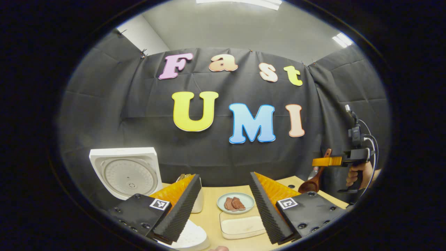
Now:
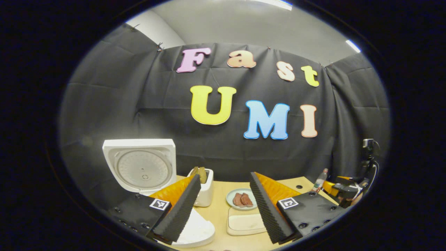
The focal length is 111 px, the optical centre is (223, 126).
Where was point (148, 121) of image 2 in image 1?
[132, 130]
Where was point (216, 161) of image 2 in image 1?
[202, 169]
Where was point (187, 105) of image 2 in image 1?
[169, 112]
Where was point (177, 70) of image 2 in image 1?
[159, 77]
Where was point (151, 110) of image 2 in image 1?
[135, 119]
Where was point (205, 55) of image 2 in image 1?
[186, 60]
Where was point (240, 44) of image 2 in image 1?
[222, 48]
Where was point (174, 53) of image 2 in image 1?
[157, 60]
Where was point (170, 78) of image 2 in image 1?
[153, 86]
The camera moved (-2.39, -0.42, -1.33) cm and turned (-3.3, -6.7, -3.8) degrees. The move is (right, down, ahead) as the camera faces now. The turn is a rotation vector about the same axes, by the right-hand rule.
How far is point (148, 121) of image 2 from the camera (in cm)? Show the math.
Match in image 1: (132, 130)
Lens distortion: too large to triangulate
Depth: about 83.4 cm
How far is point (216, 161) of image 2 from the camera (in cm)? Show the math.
Match in image 1: (202, 169)
Lens distortion: too large to triangulate
Depth: about 83.1 cm
